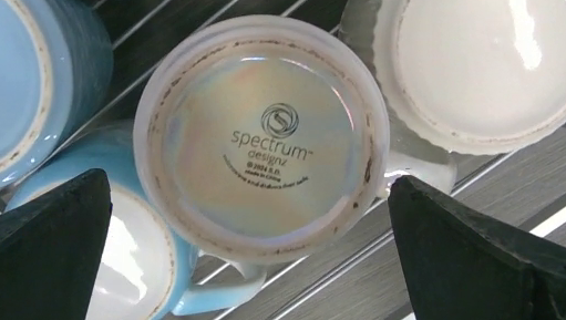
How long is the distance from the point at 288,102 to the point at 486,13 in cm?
7.7

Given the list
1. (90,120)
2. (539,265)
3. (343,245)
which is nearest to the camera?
(539,265)

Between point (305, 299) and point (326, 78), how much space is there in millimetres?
234

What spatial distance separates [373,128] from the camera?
15.4 cm

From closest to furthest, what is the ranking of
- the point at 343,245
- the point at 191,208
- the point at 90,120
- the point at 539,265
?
the point at 539,265, the point at 191,208, the point at 90,120, the point at 343,245

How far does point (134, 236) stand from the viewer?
191 millimetres

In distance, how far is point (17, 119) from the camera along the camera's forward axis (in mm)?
181

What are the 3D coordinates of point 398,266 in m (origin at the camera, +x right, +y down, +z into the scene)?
(0.080, 0.074, 0.344)

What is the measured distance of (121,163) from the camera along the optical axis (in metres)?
0.19

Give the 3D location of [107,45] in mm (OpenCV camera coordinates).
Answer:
(-94, -61, 248)

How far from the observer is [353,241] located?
13.35 inches

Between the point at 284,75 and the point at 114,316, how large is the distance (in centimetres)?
12.6

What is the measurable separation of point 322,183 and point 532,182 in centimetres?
23.2

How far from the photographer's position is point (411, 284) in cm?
13.3

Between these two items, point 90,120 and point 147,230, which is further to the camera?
point 90,120

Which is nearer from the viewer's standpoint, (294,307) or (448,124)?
(448,124)

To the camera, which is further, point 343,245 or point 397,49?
point 343,245

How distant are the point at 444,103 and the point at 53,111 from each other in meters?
0.15

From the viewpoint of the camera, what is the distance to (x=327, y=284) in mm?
346

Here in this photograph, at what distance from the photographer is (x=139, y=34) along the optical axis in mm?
299

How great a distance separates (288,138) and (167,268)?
0.264 ft

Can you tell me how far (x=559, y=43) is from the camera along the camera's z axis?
6.63 inches

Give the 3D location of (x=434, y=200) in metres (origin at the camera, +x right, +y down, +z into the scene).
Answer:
(0.036, 0.010, 0.118)
